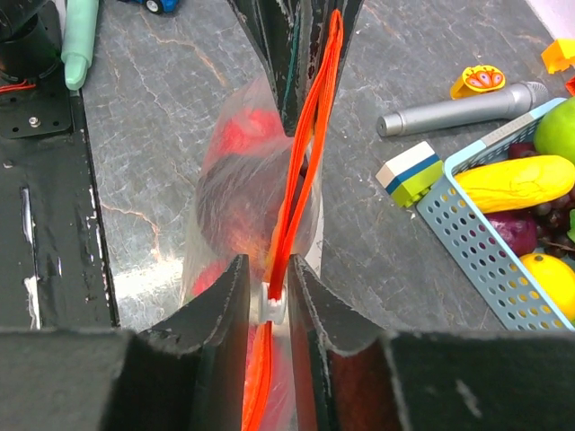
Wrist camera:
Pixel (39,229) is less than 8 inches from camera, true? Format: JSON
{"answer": false}
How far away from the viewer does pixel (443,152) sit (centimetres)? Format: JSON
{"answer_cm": 50.0}
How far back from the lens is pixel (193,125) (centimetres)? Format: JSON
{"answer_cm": 45.0}
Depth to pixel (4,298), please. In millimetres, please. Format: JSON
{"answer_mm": 339}
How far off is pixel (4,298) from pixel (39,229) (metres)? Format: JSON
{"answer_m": 0.070}
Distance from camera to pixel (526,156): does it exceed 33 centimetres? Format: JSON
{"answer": true}
